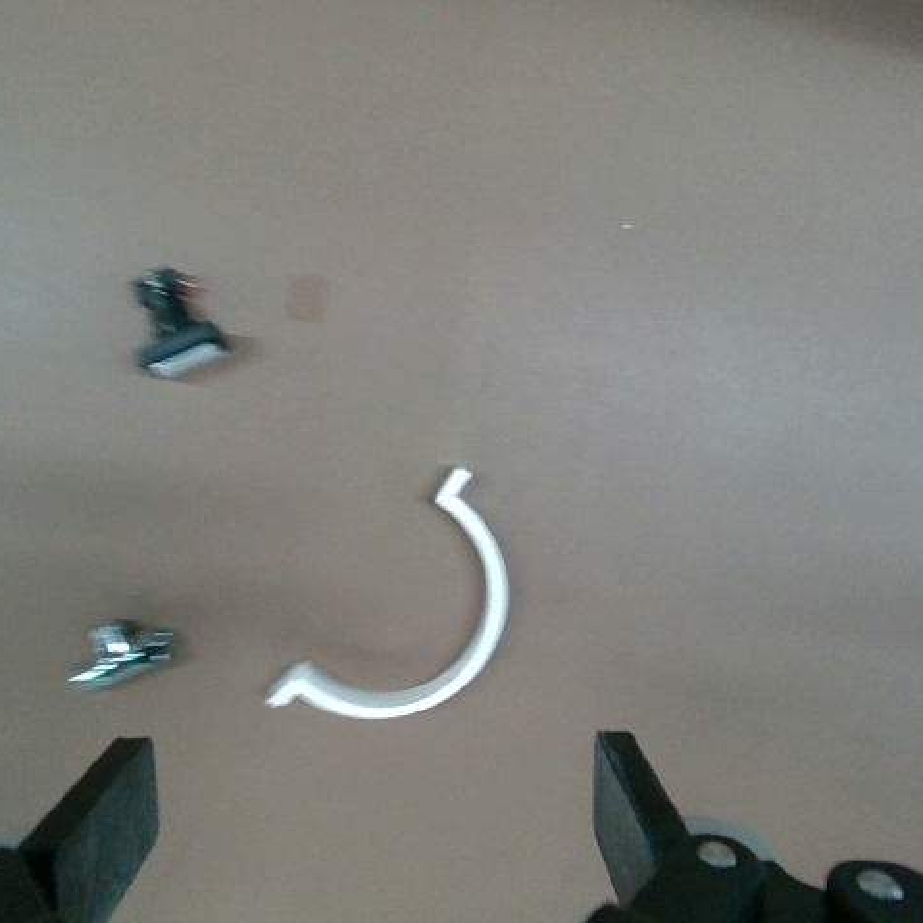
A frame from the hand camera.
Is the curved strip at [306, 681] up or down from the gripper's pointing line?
In the tool frame, pointing straight at the curved strip at [306, 681] requires the gripper to move down.
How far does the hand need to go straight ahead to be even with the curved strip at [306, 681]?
Along where the gripper points, the separation between its tips and the curved strip at [306, 681] is 31.5 centimeters.
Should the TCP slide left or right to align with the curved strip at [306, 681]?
Relative to the end effector, the curved strip at [306, 681] falls on the left.
